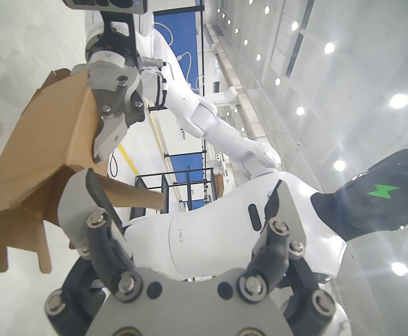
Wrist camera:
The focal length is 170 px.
> How do the point at (299, 86) and the carton seen at (40, 144) compare, which is closer to the camera?
The carton seen at (40, 144) is in front.
> Is the camera closer to the point at (121, 210) than to the point at (223, 226)?
No
> distance camera the point at (328, 36)
Close to 352 centimetres.
> Compute the depth of the point at (319, 300) in camera coordinates.
Depth: 6 centimetres.
> Range to the point at (113, 61)?
About 18 centimetres from the camera.
